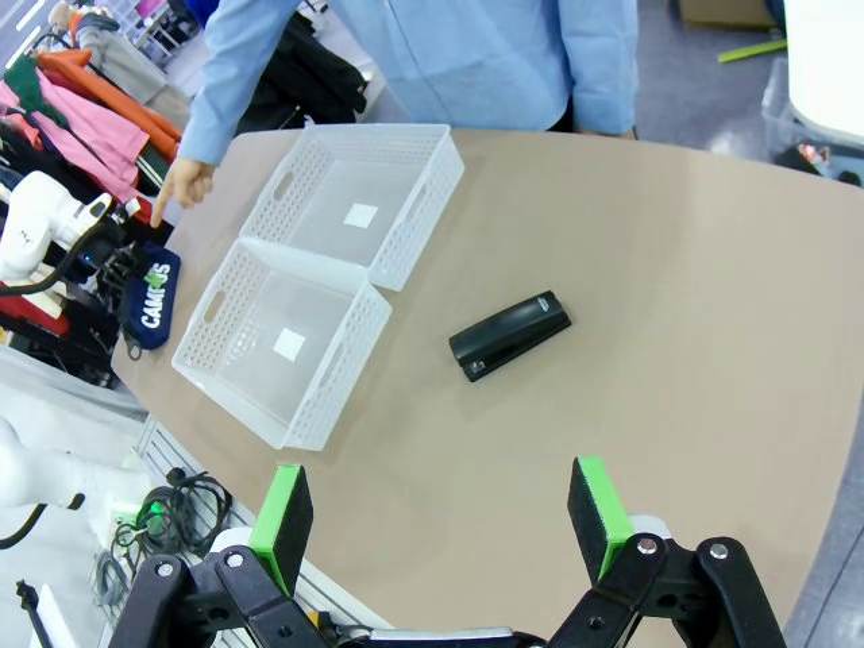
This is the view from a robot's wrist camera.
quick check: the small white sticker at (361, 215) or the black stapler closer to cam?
the black stapler
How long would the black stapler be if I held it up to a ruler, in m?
0.112 m
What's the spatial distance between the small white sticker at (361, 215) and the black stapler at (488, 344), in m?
0.325 m
